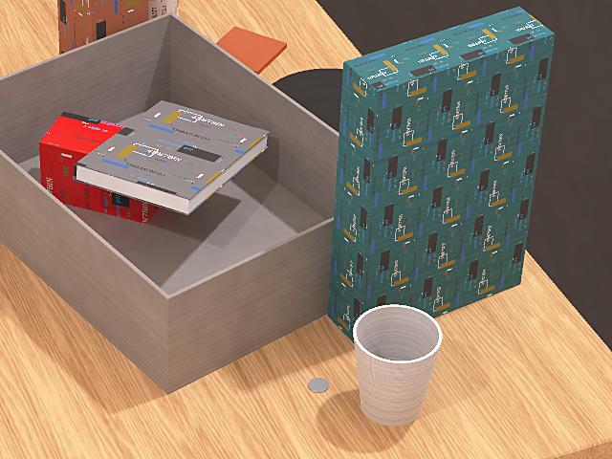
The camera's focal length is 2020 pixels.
range the coin at pixel (x=318, y=384) to the cup at pixel (x=378, y=356) (feet): 0.2
camera-to-box at pixel (x=438, y=167) distance (feet): 6.3
depth reading for the book at pixel (x=172, y=157) (feet): 6.7
distance from camera to the coin at pixel (x=318, y=384) (feet): 6.4
estimated depth of the cup at pixel (x=378, y=356) (feet): 6.4
